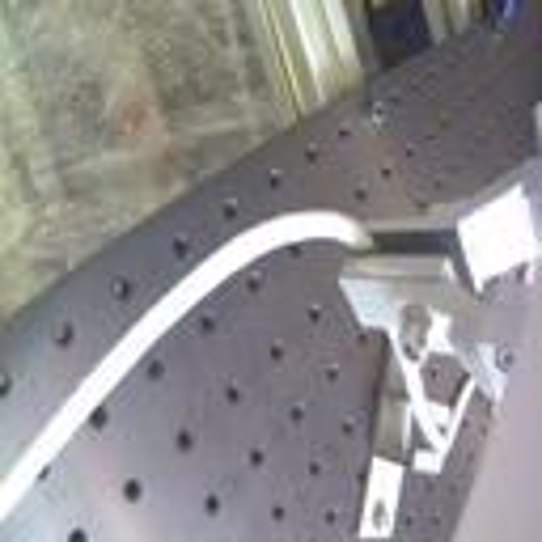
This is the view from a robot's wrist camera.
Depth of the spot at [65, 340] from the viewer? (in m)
0.146
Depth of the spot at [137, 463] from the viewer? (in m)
0.154
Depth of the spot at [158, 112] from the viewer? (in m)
0.292
